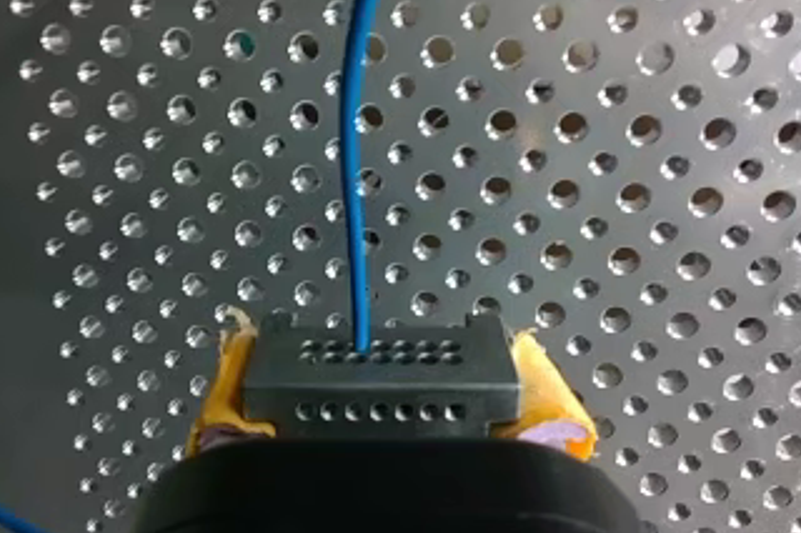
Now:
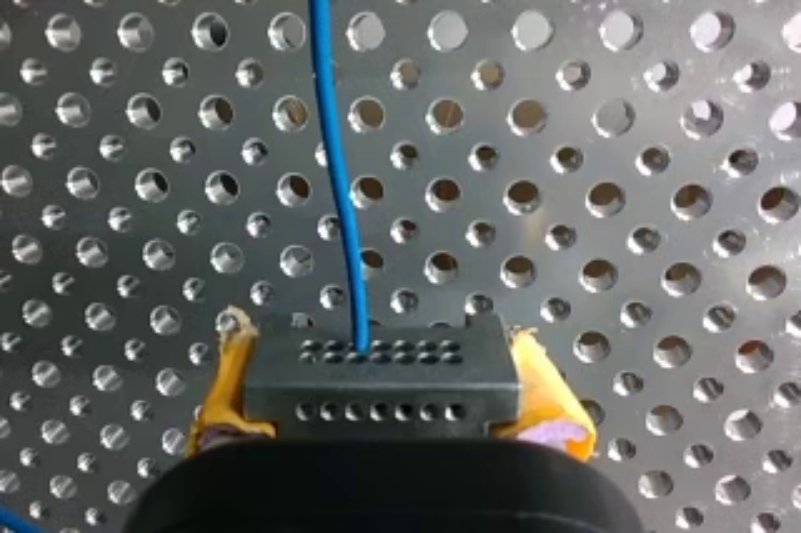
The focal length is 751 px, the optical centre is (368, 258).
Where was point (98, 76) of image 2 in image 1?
[198, 13]
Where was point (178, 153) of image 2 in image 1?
[266, 85]
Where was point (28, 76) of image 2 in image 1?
[135, 12]
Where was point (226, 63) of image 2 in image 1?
[314, 4]
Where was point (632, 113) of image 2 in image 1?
[670, 55]
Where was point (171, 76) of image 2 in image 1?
[263, 15]
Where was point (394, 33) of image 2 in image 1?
out of view
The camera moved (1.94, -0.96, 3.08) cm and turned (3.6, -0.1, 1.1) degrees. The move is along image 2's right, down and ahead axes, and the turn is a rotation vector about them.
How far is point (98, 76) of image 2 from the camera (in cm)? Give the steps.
Same point in image 1: (198, 13)
Lens distortion: small
Corrected for the turn = (198, 13) rotated by (-3.6, 0.1, -1.1) degrees = (198, 68)
Disparity in x = 198 − 98 = 100 px
Pixels from centre = 198 − 368 = -170 px
Depth = (focal length × move right − pixels from centre × move ahead) / disparity = (751 × 1.94 − (-170) × 3.08) / 100 = (1456.94 − (-523.6)) / 100 = 1980.54 / 100 = 19.8 cm
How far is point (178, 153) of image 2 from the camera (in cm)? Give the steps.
Same point in image 1: (266, 85)
Lens distortion: small
Corrected for the turn = (266, 85) rotated by (-3.6, 0.1, -1.1) degrees = (266, 136)
Disparity in x = 266 − 178 = 88 px
Pixels from centre = 266 − 368 = -102 px
Depth = (focal length × move right − pixels from centre × move ahead) / disparity = (751 × 1.94 − (-102) × 3.08) / 88 = (1456.94 − (-314.16)) / 88 = 1771.1 / 88 = 20.1 cm
